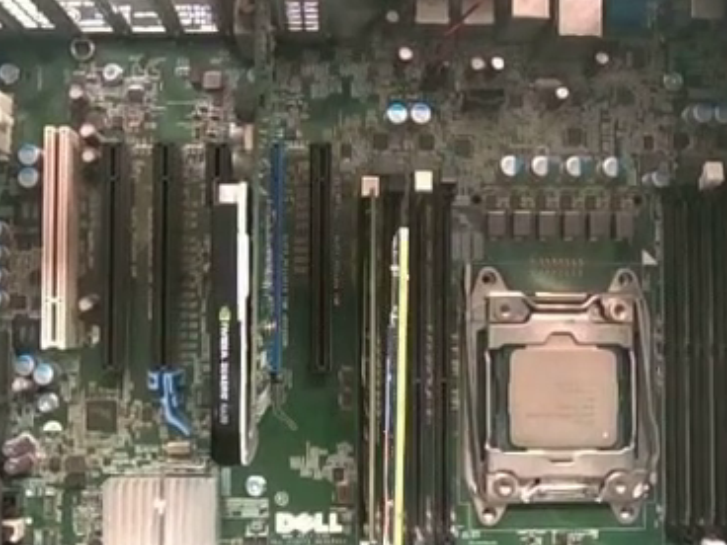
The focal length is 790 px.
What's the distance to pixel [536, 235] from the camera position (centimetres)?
31.8 centimeters.

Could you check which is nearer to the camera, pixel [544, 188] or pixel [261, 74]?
Pixel [261, 74].

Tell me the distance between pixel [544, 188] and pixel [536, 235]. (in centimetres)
2.0 centimeters.

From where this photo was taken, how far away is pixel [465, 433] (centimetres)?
31.4 centimeters.

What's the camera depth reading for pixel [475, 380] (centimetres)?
31.4 centimeters.

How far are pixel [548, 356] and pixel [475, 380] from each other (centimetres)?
3.0 centimeters.

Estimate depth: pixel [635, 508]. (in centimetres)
31.5 centimeters.

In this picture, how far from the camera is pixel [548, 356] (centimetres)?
31.0 centimeters.

